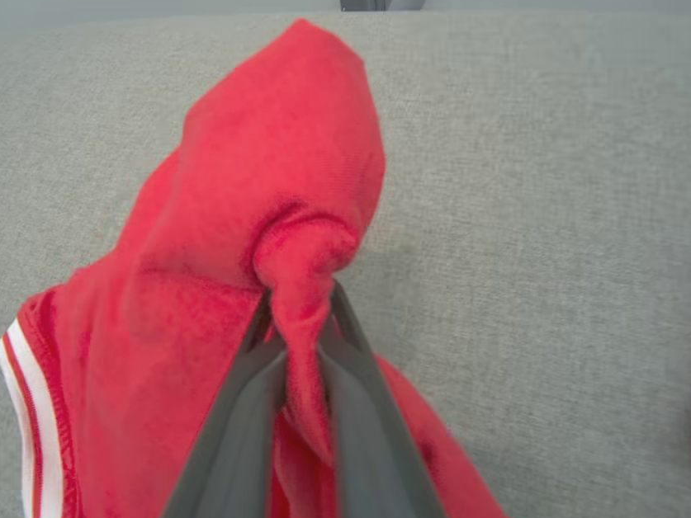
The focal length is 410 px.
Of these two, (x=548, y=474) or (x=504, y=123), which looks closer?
(x=548, y=474)

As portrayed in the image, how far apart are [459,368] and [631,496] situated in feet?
0.241

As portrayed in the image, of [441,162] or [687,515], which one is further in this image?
[441,162]

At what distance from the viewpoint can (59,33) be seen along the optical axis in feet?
1.089

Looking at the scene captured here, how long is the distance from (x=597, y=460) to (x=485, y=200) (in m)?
0.118

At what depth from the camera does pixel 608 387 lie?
173 mm

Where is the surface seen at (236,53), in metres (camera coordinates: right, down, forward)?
(-0.077, -0.147, 0.278)

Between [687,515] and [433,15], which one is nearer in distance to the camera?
[687,515]

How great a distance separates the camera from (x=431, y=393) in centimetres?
17.8

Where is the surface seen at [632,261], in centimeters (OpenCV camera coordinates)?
(12.3, 0.1, 19.1)

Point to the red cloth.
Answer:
[263, 210]

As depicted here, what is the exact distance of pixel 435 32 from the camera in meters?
0.269

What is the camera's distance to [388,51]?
26.4 cm

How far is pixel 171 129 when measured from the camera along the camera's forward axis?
25.6 cm

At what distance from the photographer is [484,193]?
21.1 centimetres

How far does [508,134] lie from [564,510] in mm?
172

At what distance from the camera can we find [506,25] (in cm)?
26.5

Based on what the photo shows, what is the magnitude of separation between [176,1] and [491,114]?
0.594 metres
